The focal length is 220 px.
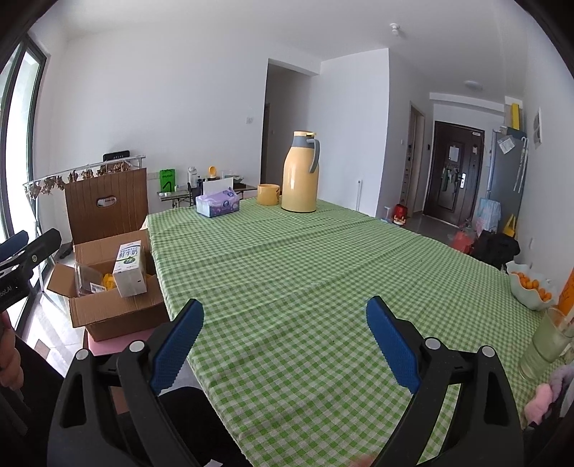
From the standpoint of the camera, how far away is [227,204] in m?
0.724

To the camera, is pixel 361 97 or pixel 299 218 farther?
pixel 361 97

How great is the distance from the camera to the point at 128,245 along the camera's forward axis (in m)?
0.504

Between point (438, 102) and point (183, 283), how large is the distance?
5.184 m

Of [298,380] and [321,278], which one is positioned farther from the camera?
[321,278]

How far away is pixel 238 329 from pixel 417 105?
4.150 metres

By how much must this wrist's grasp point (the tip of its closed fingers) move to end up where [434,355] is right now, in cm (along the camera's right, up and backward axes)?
(5.2, -0.6, 7.2)

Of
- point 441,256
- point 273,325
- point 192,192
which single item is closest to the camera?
point 273,325

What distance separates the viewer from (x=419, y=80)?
266.2 centimetres

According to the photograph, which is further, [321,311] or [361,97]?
[361,97]

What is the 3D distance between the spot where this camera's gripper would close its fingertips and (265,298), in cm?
22.2

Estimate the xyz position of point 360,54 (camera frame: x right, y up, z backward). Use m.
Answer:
(1.108, 2.705, -2.298)

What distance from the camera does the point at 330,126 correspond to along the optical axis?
3.089 meters

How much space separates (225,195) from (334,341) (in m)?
0.602

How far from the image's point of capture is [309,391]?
19.0cm

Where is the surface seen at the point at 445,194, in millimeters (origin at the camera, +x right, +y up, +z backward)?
(3233, 858, -3561)

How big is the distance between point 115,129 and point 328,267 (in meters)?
2.608

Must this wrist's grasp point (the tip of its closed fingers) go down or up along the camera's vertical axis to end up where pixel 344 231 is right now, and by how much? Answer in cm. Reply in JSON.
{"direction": "up", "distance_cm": 5.3}

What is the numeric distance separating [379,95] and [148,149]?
298.2 centimetres

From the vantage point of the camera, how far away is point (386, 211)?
113.58 inches

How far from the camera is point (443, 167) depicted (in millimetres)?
3479

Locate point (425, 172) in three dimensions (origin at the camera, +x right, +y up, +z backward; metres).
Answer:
(2.790, 1.274, -3.633)

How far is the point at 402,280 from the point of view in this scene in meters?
0.403

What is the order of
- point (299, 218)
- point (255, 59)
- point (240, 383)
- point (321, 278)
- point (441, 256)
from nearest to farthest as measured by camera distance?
point (240, 383) < point (321, 278) < point (441, 256) < point (299, 218) < point (255, 59)

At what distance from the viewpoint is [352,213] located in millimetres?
845

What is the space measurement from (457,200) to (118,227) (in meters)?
4.919

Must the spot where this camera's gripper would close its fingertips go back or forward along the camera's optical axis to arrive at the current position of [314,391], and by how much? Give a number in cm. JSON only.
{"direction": "forward", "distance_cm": 6.1}
